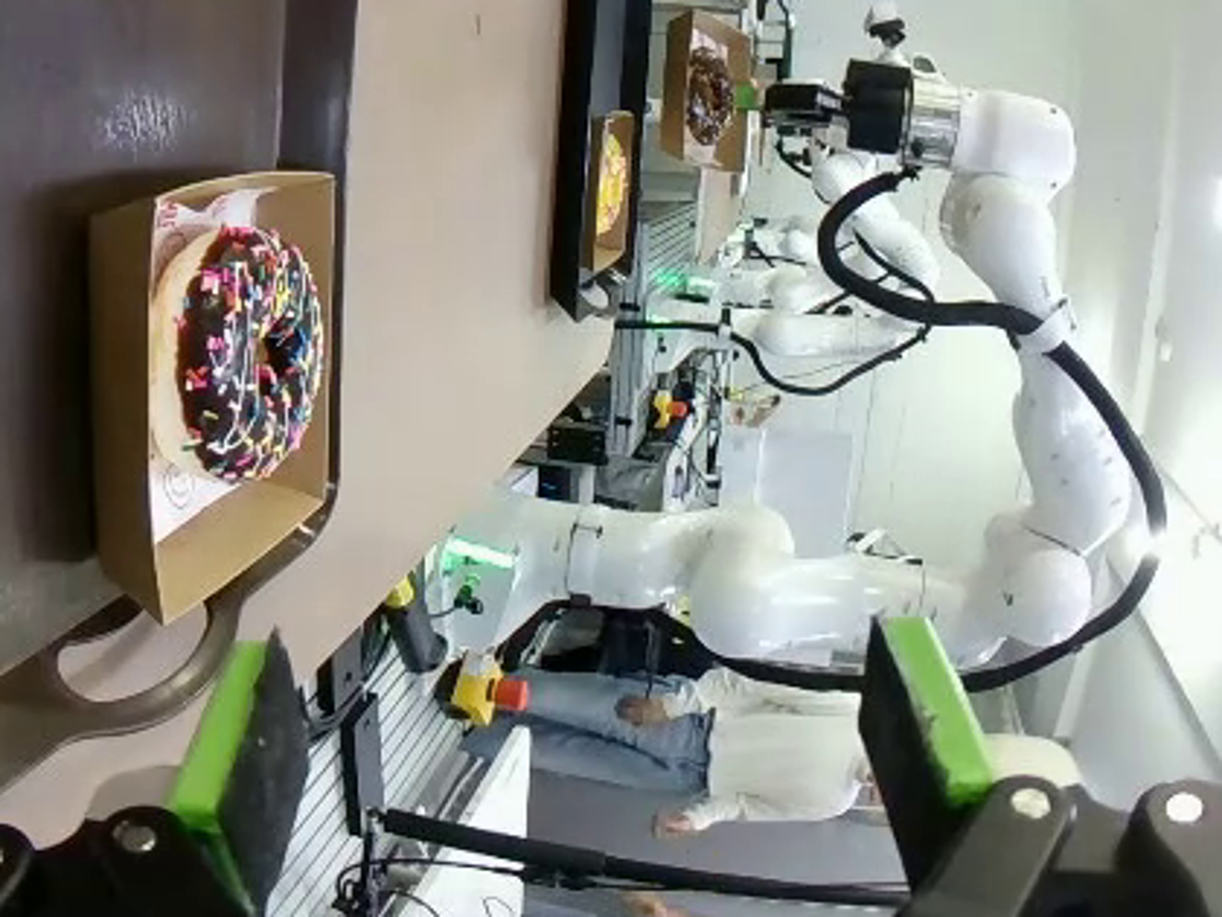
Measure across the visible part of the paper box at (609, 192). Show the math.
Physical size ≈ 16.3 cm
Endpoints: (604, 270), (616, 110)
Size in pixels = sqrt((616 - 604)^2 + (270 - 110)^2) = 160 px
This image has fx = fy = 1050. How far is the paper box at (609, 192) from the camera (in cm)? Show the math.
Depth = focal length * physical size / size in pixels = 1050 * 16.3 / 160 = 107.0 cm
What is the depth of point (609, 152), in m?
0.99
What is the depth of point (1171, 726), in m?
2.92
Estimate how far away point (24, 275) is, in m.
0.29
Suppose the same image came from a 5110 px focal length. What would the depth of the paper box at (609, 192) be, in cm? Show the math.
Depth = focal length * physical size / size in pixels = 5110 * 16.3 / 160 = 520.6 cm
